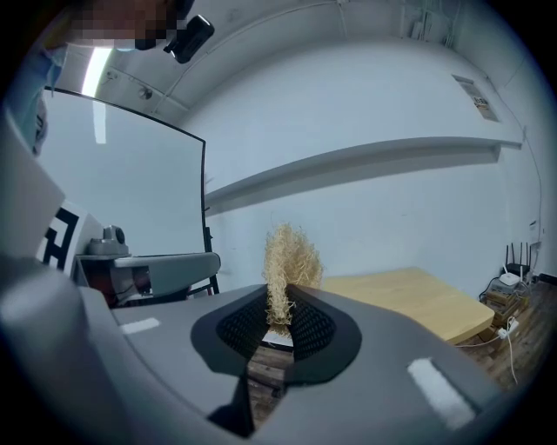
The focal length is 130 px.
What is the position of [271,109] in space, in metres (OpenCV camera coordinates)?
(-0.061, -0.857, 0.816)

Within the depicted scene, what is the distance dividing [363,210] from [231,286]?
1.16 metres

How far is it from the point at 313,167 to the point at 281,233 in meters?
0.81

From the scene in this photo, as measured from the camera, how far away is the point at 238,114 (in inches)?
37.61

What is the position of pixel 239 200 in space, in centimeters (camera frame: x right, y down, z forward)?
(-32.4, -17.8, 104.9)

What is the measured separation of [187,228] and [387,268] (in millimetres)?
1100

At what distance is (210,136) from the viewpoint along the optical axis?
1087 millimetres

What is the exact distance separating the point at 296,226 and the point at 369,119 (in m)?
0.79

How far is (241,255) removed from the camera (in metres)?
1.02

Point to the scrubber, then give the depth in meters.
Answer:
(289,256), 0.111 meters

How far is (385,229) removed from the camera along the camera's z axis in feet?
2.07

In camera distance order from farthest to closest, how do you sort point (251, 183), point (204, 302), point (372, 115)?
1. point (251, 183)
2. point (372, 115)
3. point (204, 302)

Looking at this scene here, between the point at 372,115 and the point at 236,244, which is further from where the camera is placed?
the point at 236,244

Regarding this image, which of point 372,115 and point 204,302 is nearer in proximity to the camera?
point 204,302

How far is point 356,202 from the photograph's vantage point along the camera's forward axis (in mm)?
708

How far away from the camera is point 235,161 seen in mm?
908

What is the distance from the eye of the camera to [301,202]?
84.3 cm

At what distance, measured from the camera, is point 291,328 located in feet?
0.29
